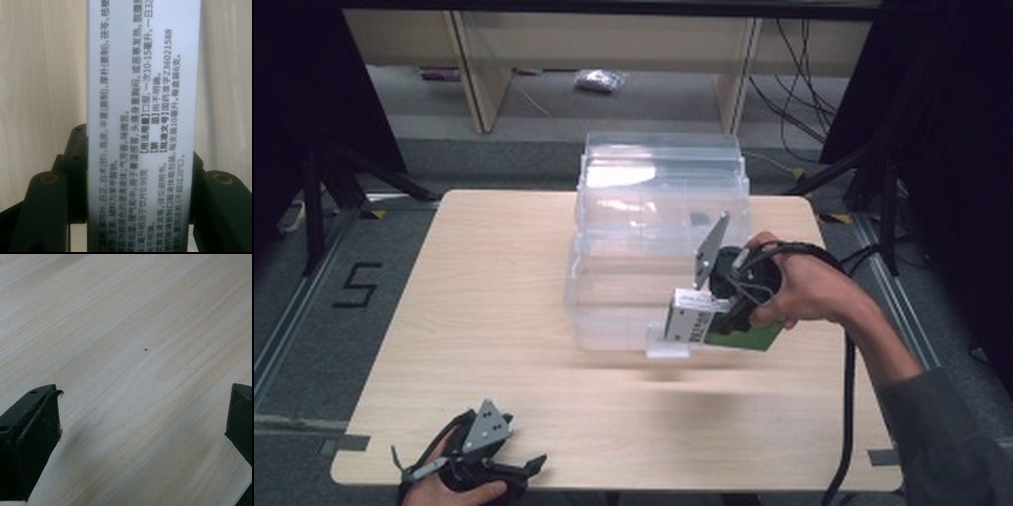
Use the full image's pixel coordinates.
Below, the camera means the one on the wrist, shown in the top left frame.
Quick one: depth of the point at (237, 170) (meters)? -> 0.315 meters from the camera.
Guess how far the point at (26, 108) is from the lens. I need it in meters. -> Approximately 0.259 meters.
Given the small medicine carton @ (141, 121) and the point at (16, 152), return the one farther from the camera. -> I think the point at (16, 152).
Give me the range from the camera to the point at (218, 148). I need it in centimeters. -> I'd estimate 30.8 centimeters.
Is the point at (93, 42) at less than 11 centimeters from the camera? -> Yep
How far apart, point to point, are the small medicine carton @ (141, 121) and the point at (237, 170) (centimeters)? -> Looks like 29.3 centimeters.
